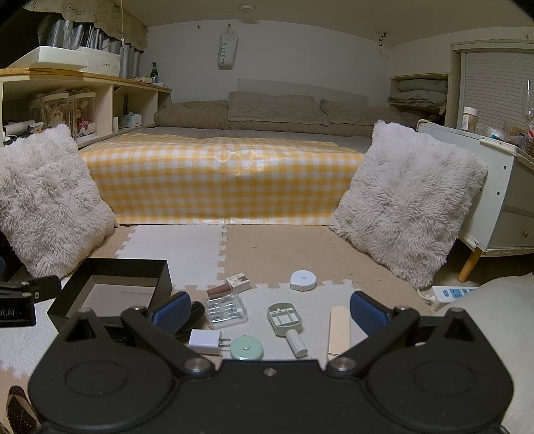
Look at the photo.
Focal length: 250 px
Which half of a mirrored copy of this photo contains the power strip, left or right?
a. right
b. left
b

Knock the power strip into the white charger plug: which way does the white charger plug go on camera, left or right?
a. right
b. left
b

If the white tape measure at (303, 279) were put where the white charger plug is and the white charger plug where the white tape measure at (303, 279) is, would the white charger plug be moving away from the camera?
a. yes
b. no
a

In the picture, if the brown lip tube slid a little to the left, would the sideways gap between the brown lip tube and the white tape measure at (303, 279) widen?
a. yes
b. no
a

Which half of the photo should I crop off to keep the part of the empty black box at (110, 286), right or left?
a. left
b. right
b

